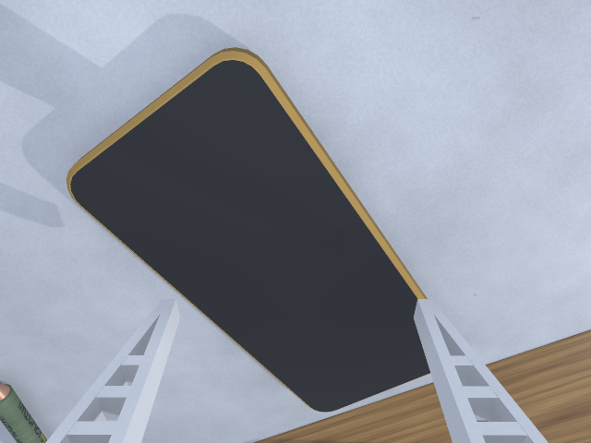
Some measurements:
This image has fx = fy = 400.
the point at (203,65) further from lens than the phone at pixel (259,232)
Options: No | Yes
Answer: No
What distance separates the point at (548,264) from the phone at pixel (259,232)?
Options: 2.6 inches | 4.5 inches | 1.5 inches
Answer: 4.5 inches
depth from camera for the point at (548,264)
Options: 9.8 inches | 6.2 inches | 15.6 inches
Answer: 6.2 inches
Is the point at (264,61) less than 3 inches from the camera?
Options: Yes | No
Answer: No
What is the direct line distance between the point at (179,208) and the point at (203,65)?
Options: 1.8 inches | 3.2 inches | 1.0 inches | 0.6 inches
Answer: 1.8 inches
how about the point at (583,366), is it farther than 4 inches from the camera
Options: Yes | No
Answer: Yes
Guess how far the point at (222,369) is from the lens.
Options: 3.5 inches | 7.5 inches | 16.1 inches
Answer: 7.5 inches
